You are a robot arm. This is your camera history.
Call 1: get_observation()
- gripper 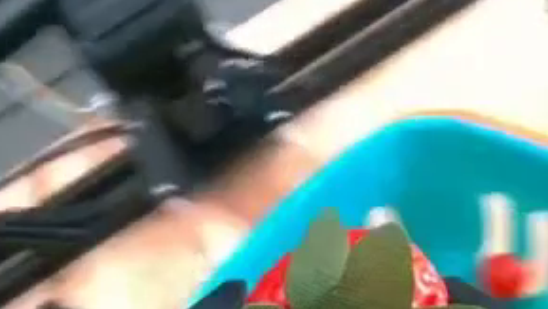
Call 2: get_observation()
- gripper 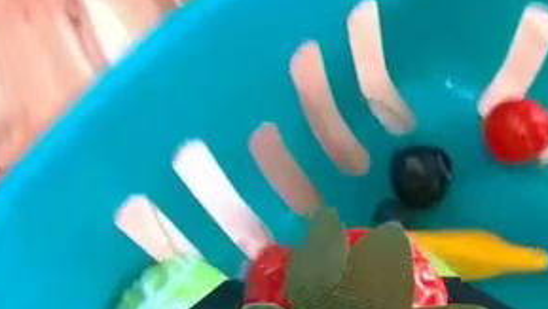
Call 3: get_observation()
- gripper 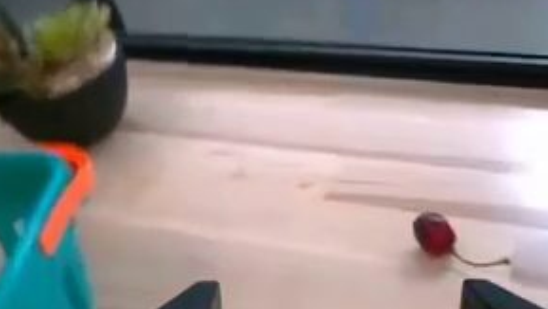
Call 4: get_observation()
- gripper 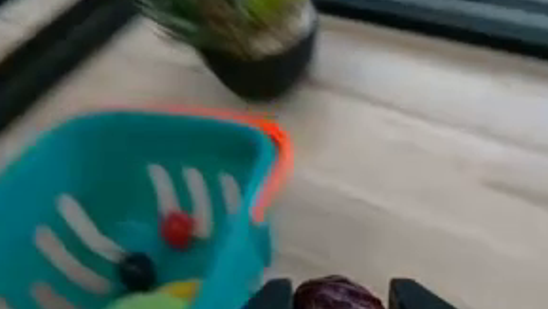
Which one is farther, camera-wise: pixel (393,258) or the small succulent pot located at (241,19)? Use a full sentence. Comparing how far pixel (393,258) and the small succulent pot located at (241,19) are from the camera, the farther is the small succulent pot located at (241,19).
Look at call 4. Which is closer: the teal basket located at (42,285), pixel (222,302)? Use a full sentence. Measured from the camera, the closer of the teal basket located at (42,285) and pixel (222,302) is pixel (222,302).
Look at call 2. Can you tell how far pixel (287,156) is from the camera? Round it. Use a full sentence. Pixel (287,156) has a depth from the camera of 0.25 metres.
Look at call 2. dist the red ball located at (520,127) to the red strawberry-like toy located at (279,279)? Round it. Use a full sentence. Measured point to point, the red ball located at (520,127) and the red strawberry-like toy located at (279,279) are 0.17 metres apart.
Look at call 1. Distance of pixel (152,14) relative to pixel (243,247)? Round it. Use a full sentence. Going straight from pixel (243,247) to pixel (152,14) covers 0.19 metres.
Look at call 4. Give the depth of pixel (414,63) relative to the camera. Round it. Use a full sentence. The depth of pixel (414,63) is 0.52 metres.
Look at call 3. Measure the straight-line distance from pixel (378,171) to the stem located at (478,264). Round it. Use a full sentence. The Euclidean distance from pixel (378,171) to the stem located at (478,264) measures 0.10 metres.
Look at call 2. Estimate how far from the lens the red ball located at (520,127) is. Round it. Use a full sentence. As far as I can tell, the red ball located at (520,127) is 0.23 metres from the camera.
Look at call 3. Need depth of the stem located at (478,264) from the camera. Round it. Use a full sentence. The picture puts the stem located at (478,264) at a depth of 0.32 metres.
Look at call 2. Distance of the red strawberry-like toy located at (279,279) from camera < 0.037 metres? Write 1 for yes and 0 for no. 0
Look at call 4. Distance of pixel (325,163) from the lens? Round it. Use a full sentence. The estimated depth of pixel (325,163) from the camera is 0.46 metres.
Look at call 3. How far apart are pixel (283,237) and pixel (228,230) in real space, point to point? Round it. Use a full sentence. The direct distance between pixel (283,237) and pixel (228,230) works out to 0.04 metres.
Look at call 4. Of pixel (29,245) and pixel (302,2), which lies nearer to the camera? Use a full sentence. Out of pixel (29,245) and pixel (302,2), closest to the camera is pixel (29,245).
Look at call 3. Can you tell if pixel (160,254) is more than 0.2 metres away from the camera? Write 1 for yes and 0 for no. 1
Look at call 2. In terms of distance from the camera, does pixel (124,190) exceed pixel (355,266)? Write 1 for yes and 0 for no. 1
